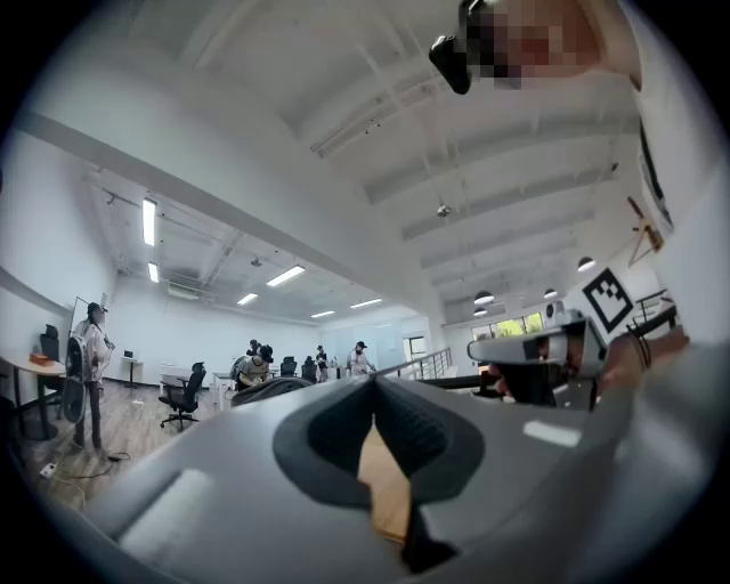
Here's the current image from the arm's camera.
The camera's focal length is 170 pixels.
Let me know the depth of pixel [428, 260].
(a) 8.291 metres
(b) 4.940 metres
b

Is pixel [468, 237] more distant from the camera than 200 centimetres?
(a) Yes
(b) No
a

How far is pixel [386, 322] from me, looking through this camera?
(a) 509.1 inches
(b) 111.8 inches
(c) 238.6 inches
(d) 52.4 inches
c

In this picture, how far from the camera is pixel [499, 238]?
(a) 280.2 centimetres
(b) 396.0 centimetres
b

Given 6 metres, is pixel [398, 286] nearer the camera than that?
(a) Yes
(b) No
a

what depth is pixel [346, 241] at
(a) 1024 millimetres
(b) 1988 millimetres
b

